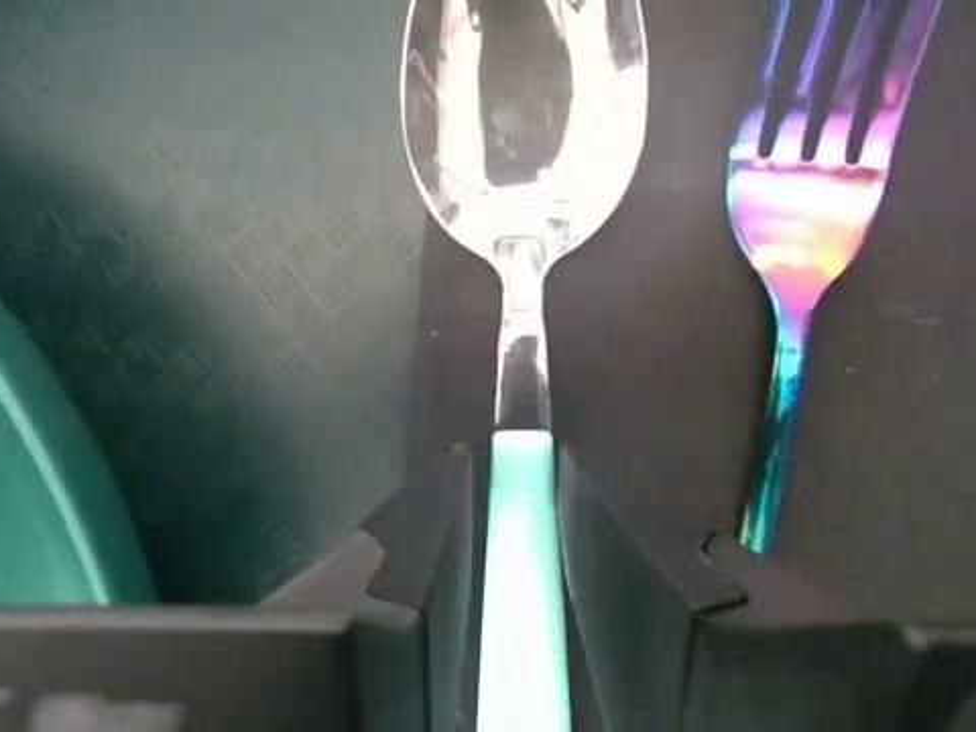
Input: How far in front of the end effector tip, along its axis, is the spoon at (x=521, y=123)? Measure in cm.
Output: About 1.2 centimetres, forward only.
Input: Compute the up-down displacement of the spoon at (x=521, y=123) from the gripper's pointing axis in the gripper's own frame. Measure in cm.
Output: Looks like 5.5 centimetres up.
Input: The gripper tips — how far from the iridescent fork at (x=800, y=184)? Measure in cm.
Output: Something like 6.2 centimetres.
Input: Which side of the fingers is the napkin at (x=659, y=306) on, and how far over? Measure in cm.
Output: Probably 2.1 centimetres right.
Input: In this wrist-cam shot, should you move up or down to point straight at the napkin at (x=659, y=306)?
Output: Up, in the image.
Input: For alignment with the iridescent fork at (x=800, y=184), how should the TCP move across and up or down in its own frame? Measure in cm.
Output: Move 4.1 centimetres right and 4.6 centimetres up.
